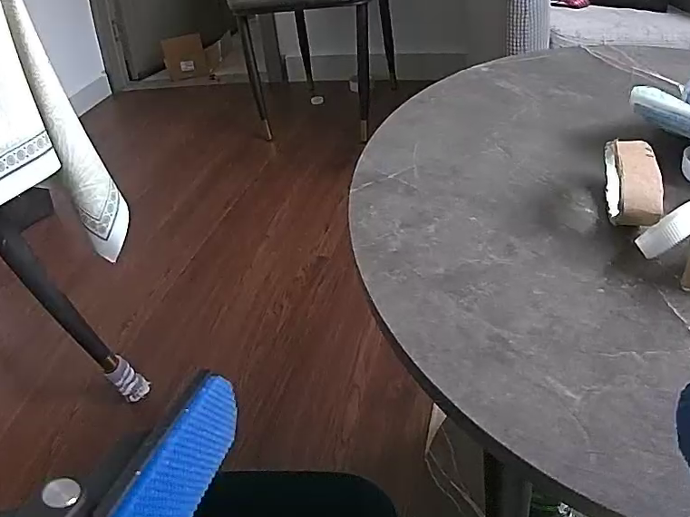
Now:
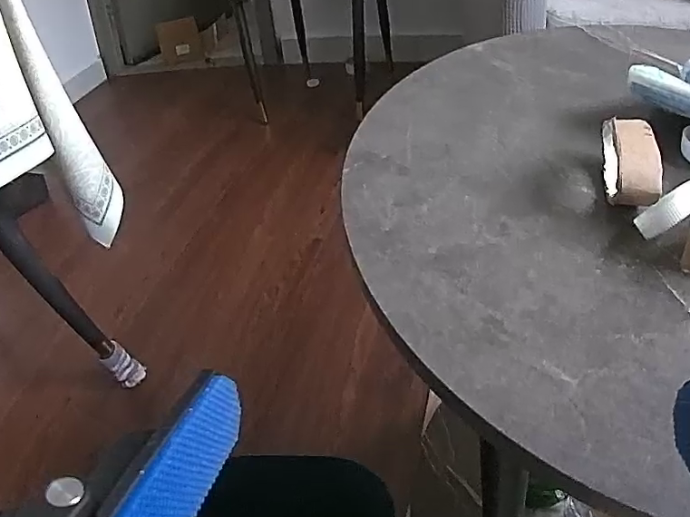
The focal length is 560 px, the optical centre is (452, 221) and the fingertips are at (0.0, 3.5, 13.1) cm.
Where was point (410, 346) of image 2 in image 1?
[416, 363]
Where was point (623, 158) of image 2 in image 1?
[625, 178]
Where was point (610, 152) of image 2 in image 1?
[613, 173]
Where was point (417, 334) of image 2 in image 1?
[424, 351]
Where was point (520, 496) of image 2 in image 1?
[524, 510]
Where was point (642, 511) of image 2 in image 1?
out of view
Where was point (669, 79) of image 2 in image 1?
[670, 100]
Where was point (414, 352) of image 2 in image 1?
[420, 368]
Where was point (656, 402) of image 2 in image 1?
[659, 416]
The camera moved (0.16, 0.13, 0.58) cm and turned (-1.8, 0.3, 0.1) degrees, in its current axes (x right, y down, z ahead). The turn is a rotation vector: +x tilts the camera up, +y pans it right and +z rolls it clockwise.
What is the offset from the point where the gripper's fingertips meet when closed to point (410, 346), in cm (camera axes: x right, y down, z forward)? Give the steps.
In image 1: (416, 363)
Lens distortion: small
Corrected for the turn = (416, 363) rotated by (1.8, -0.3, -0.1) degrees = (414, 345)
Parallax in x = 414 − 410 = 4 px, too small to triangulate
Estimated depth ≈ 19.1 cm
Right of the camera ≈ -1.5 cm
Down from the camera ≈ 4.4 cm
From the fingertips = (right, down, depth) − fingertips = (-1.5, 4.4, 19.1) − (0.0, 3.5, 13.1) = (-1.5, 0.9, 6.0) cm
If I closed now, would that point be between the fingertips? no
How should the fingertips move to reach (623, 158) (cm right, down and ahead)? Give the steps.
In image 1: (625, 178)
Lens distortion: small
Corrected for the turn = (625, 178) rotated by (1.8, -0.3, -0.1) degrees = (622, 160)
Parallax in y = 160 − 158 = 2 px, too small to triangulate
Estimated depth ≈ 23.3 cm
Right of the camera ≈ 7.4 cm
Down from the camera ≈ -2.7 cm
From the fingertips = (right, down, depth) − fingertips = (7.4, -2.7, 23.3) − (0.0, 3.5, 13.1) = (7.4, -6.2, 10.2) cm
If I closed now, would that point be between the fingertips? no
